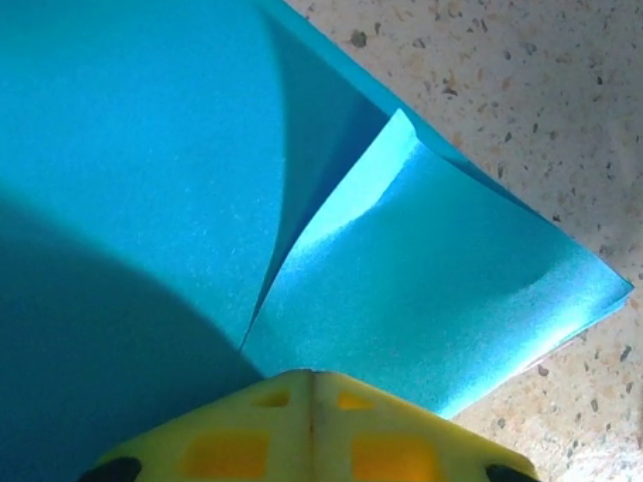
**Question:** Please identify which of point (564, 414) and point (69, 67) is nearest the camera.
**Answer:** point (69, 67)

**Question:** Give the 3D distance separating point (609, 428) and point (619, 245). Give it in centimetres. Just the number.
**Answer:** 4.7

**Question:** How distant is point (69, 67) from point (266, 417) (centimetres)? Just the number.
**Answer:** 5.4

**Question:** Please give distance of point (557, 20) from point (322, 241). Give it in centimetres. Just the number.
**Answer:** 8.8

